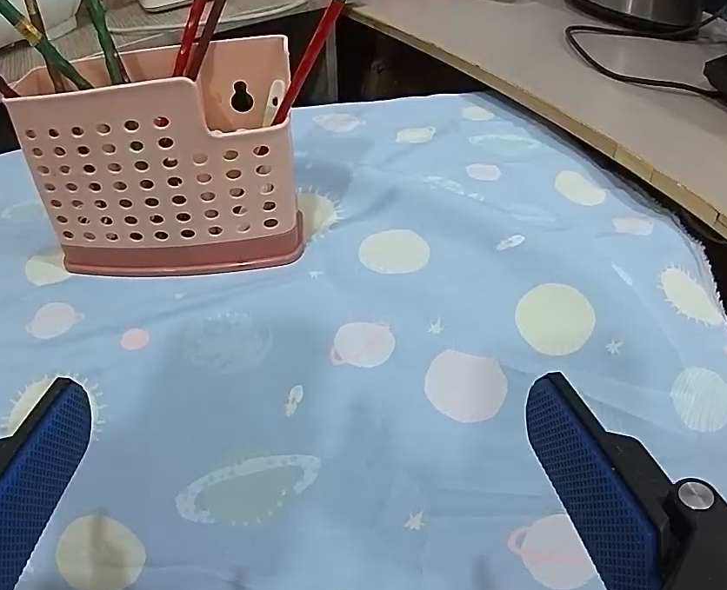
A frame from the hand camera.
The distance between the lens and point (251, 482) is 0.26 meters.
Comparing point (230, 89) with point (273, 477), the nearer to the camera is point (273, 477).
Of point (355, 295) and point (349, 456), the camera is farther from point (355, 295).
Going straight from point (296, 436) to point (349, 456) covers 0.03 meters.
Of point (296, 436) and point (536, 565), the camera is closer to point (536, 565).
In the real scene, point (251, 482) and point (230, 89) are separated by 0.25 meters, point to point.
